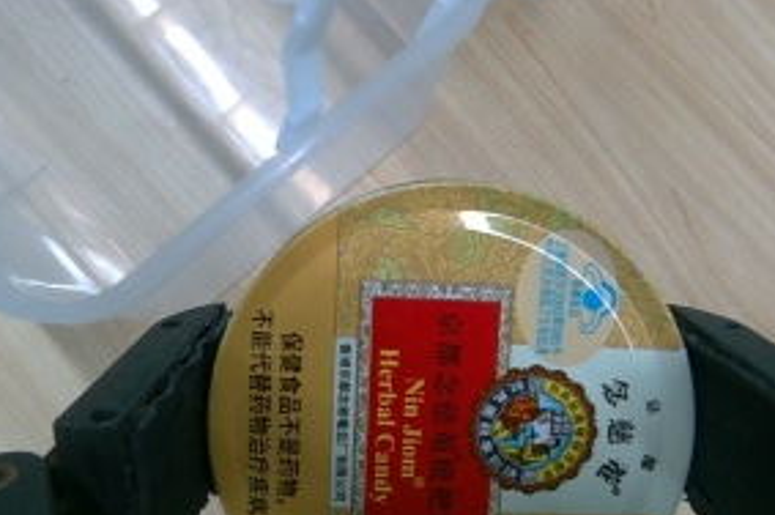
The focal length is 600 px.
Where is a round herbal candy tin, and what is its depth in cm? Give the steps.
Position in the image: (453, 398)
Edge pixels: (212, 404), (691, 404)
Size in pixels = 691 - 212 = 479 px
True size ≈ 6.5 cm
Depth = focal length × true size / size in pixels = 600 × 6.5 / 479 = 8.1 cm
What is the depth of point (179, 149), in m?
0.264
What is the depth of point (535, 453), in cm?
7.9
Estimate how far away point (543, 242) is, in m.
0.078
